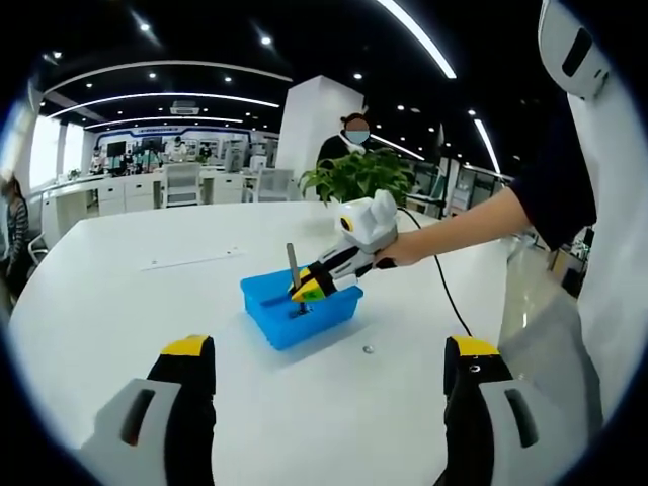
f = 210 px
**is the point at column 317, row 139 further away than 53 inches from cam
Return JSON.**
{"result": true}

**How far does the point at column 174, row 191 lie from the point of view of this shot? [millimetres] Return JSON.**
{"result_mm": 1941}

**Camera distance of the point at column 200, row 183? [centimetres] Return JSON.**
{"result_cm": 227.6}

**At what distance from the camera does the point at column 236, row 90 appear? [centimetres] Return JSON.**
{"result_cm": 356.6}

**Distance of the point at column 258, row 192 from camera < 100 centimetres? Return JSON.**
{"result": false}

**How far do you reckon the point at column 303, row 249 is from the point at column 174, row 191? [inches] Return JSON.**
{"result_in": 88.2}

